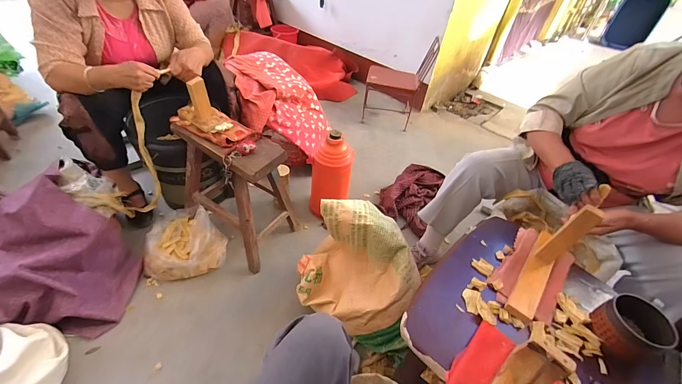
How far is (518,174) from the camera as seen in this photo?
948 mm

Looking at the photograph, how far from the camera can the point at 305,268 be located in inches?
35.61

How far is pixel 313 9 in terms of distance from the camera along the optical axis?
233.0cm

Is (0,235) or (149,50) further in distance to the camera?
(149,50)

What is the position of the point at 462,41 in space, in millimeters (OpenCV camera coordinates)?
(813, -1012, 2026)

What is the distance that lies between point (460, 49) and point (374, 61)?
586mm

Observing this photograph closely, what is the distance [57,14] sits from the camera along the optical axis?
2.872 feet

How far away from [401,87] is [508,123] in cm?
91.7

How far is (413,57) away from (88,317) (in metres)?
2.04

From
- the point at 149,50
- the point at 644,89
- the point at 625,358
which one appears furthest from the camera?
the point at 149,50

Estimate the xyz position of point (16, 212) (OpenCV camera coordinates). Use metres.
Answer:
(-0.997, 0.064, 0.927)

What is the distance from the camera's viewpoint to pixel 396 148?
170.6 centimetres

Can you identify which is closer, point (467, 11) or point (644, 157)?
point (644, 157)

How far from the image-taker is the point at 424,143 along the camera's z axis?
167.8cm

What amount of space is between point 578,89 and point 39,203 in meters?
1.61

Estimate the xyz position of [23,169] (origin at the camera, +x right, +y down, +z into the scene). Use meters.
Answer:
(-1.486, -0.107, 1.410)

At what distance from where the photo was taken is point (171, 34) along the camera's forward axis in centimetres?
111.2

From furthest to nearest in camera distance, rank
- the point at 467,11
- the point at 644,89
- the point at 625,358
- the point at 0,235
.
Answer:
the point at 467,11 > the point at 0,235 > the point at 644,89 > the point at 625,358

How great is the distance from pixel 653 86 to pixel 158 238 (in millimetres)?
1446

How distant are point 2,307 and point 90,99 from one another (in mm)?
617

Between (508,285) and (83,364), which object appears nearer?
(508,285)

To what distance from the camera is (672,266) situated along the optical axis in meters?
0.71

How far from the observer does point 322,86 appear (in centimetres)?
200.1
